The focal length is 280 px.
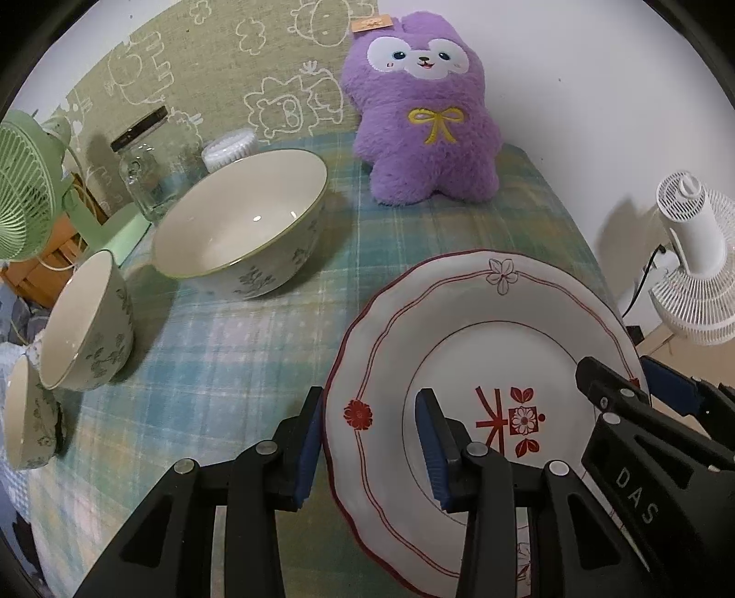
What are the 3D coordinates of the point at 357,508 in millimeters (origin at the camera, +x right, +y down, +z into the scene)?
(-5, 67, 85)

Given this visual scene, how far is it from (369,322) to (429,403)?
0.146 ft

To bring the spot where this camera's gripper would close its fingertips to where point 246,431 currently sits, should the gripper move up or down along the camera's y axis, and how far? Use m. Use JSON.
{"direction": "down", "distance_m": 0.030}

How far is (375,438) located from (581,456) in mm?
110

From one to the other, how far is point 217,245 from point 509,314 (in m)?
0.206

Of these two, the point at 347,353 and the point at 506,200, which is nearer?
the point at 347,353

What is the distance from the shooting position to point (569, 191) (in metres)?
0.351

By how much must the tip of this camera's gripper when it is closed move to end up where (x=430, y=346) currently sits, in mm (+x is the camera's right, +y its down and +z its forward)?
(30, -22, 9)

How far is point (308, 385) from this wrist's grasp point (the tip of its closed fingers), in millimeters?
45

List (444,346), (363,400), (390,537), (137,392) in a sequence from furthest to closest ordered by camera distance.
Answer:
(137,392) > (444,346) > (363,400) > (390,537)

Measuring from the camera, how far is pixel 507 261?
13.7 centimetres

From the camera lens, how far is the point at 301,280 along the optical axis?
0.650 ft

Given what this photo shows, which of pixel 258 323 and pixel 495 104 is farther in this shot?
pixel 495 104

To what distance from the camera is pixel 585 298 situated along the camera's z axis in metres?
0.125

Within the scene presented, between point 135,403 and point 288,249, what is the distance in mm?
177

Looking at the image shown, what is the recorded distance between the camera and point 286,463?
0.070 meters

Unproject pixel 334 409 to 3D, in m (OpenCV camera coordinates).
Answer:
(-0.014, 0.034, 0.105)

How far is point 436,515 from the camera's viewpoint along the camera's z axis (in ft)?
0.317

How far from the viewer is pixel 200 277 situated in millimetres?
119

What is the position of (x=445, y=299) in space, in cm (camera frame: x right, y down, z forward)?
(3.7, -1.1, 13.8)

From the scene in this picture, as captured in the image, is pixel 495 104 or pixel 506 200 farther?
pixel 495 104

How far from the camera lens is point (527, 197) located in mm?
228

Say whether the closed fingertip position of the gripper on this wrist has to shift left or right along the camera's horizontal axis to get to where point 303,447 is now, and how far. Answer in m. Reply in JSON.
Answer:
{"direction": "left", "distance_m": 0.020}

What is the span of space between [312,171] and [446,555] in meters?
0.214

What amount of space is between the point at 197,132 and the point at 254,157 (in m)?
0.222

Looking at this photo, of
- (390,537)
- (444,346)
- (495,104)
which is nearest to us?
(390,537)

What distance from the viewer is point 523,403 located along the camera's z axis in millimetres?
125
